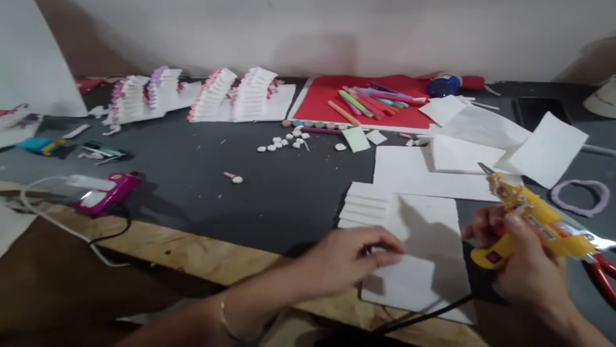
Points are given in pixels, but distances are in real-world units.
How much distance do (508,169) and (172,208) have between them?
58.5 centimetres

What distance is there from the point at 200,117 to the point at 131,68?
0.403 metres

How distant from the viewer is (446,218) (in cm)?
37.6

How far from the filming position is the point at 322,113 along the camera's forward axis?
0.537 meters

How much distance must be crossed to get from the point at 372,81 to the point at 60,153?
0.828 metres

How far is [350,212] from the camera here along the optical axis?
15.73 inches

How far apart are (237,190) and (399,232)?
0.964 ft

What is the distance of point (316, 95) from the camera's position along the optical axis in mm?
581

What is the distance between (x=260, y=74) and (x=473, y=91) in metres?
0.514

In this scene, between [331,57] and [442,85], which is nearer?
[442,85]

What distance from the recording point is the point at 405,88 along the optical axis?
0.533 m

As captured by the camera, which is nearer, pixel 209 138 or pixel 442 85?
pixel 442 85

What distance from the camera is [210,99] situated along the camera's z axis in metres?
0.622

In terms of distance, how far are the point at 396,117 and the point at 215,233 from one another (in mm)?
446

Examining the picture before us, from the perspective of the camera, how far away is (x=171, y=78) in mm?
678

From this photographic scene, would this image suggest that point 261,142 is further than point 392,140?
Yes

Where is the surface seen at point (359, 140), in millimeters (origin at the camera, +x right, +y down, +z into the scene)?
(104, -90, 484)

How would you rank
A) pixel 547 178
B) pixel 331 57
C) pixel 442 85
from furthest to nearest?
pixel 331 57 → pixel 442 85 → pixel 547 178

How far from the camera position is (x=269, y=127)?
552 millimetres

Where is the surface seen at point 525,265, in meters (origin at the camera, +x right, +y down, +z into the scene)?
(0.199, 0.107, 0.241)

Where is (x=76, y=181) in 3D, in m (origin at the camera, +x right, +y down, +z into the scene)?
(-0.402, 0.014, 0.459)

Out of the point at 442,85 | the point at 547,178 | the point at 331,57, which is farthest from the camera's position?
the point at 331,57

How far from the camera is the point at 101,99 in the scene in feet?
2.690
